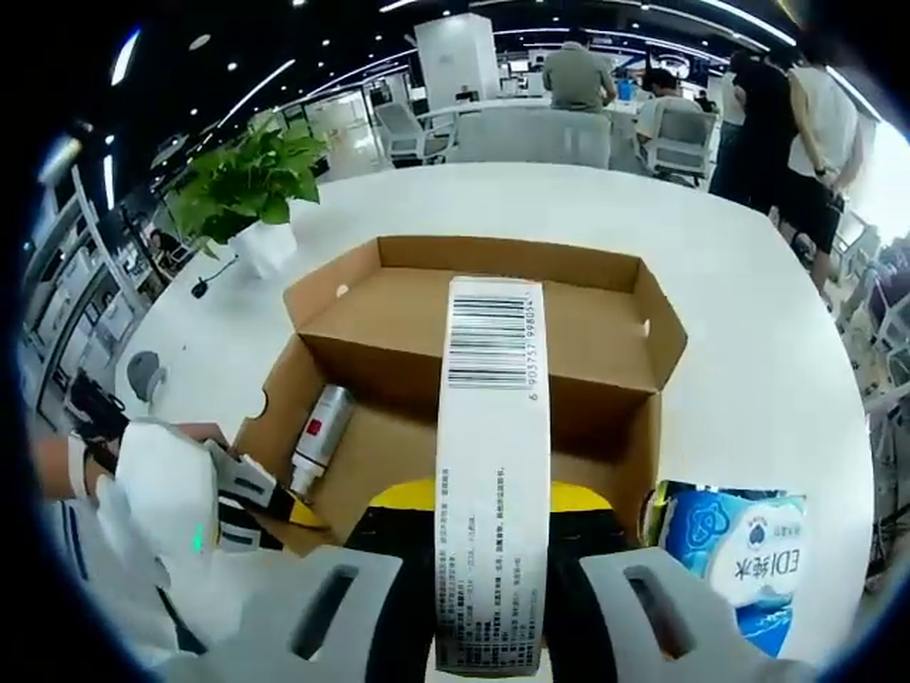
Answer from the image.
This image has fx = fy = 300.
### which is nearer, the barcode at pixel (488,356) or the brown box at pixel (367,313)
The barcode.

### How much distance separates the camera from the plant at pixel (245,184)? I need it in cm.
37.1 cm.

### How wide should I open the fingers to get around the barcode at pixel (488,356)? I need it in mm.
22 mm.

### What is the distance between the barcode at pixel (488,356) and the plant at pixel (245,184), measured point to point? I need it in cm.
59.1 cm.

